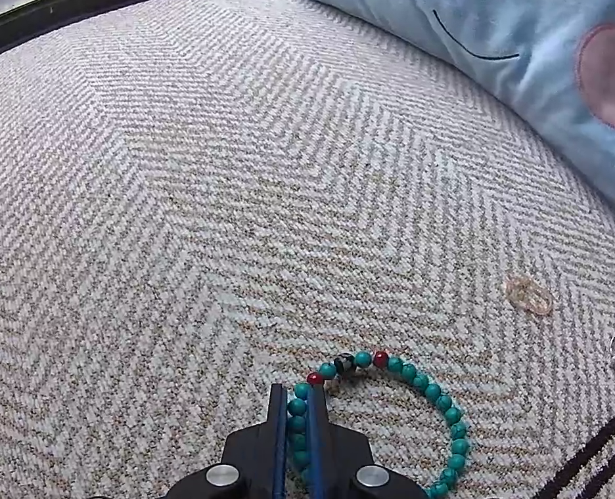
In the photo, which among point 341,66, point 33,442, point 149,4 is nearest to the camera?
point 33,442

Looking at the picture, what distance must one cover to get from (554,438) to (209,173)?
0.195m

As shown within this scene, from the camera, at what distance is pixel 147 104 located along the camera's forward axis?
228mm

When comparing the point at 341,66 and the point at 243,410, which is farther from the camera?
the point at 341,66

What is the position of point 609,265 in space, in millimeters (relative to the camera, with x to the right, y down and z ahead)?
(177, 3, 189)

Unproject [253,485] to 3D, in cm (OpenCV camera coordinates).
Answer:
(-1.1, 4.9, 7.3)

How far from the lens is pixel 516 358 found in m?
0.147

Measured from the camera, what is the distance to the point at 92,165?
0.191 m

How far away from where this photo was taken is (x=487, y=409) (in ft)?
0.434

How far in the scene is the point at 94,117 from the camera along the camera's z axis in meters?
0.218

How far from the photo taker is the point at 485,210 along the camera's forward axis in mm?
199

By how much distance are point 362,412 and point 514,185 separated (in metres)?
0.166

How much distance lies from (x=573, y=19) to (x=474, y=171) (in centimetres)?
13.3

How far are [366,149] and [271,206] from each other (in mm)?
69

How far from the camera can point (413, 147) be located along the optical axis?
0.734ft

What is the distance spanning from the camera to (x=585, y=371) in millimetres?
146

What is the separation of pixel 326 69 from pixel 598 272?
0.730ft

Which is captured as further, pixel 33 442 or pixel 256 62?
pixel 256 62

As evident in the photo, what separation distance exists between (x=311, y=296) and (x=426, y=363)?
0.051 metres

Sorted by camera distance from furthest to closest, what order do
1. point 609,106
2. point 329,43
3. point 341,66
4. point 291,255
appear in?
point 329,43
point 341,66
point 609,106
point 291,255

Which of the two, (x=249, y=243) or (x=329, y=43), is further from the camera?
(x=329, y=43)

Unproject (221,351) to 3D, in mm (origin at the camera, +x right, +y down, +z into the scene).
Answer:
(-30, 36, 137)

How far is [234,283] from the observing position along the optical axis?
15.5cm
